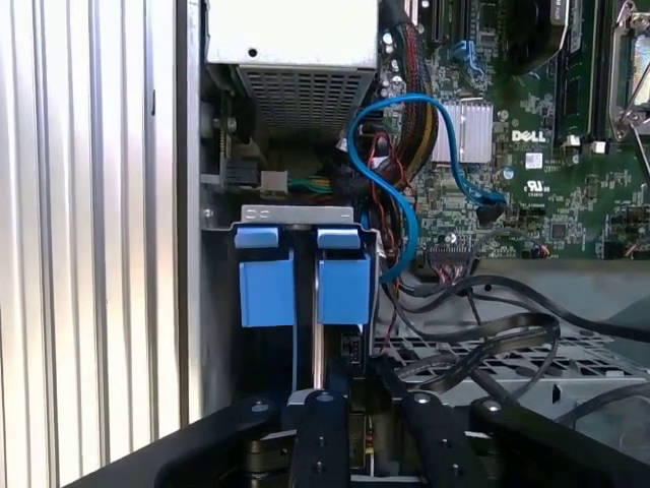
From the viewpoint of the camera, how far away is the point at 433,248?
0.300 metres

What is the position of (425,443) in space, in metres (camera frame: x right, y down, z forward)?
(0.022, 0.041, 0.085)

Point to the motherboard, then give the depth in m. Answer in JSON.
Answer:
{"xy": [528, 154], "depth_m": 0.300}

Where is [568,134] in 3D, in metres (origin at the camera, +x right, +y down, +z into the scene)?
(0.176, -0.083, 0.287)

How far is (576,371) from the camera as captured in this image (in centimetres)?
24.1

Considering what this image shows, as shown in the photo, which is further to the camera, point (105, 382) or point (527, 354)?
point (105, 382)

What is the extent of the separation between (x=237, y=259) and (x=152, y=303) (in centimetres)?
18.4

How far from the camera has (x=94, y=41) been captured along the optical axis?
0.973 ft

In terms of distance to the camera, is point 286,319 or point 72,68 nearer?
point 286,319

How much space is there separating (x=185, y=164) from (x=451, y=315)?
24.3 cm

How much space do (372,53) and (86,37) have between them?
259 mm

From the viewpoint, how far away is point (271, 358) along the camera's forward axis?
284mm

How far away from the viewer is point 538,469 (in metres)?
0.088

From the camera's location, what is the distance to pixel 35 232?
29.9 centimetres

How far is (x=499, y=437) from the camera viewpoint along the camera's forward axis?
0.097m

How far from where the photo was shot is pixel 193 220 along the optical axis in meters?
0.145

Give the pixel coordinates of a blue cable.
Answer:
[391, 194]

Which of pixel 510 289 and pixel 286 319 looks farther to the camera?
pixel 510 289
